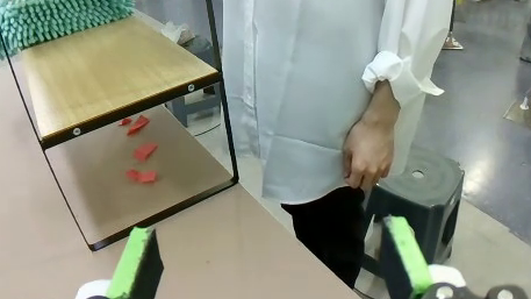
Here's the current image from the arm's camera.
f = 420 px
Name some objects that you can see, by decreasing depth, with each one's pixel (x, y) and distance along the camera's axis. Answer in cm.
- black plastic stool: [200, 47], 230.1 cm
- black plastic stool: [428, 193], 107.5 cm
- red paper scrap: [143, 152], 61.7 cm
- red paper scrap: [150, 177], 56.4 cm

